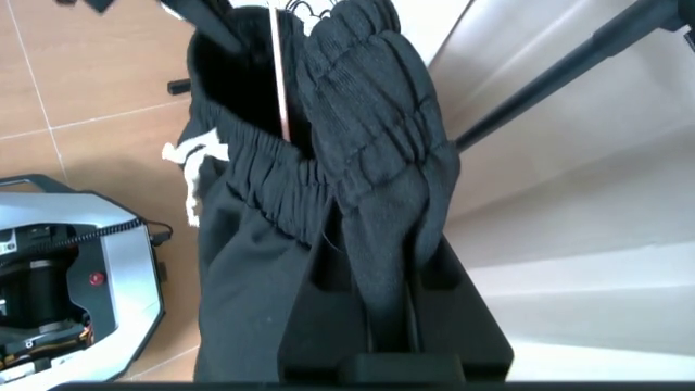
<question>camera to the point at (78,350) distance pls</question>
<answer>The camera is 82.3 cm from the point at (78,350).</answer>
<question>Give an estimate of the distance between the point at (115,234) and the point at (121,90).</question>
<answer>~67.3 cm</answer>
<question>how far away is the point at (498,263) from the camera in this shot</question>
<answer>Looks like 77.2 cm.</answer>
<question>I want to know how far the point at (115,234) is from the camera.</question>
<answer>Roughly 90.6 cm.</answer>
<question>is the point at (529,284) more distant from the lens than the point at (630,295)
(Y/N)</question>
<answer>Y</answer>
<question>Out of the point at (27,232) and the point at (121,90), which one is the farther away?</question>
<answer>The point at (121,90) is the farther one.</answer>
<question>Q: distance between the point at (498,263) and the point at (630,295)?</question>
<answer>27.0 cm</answer>
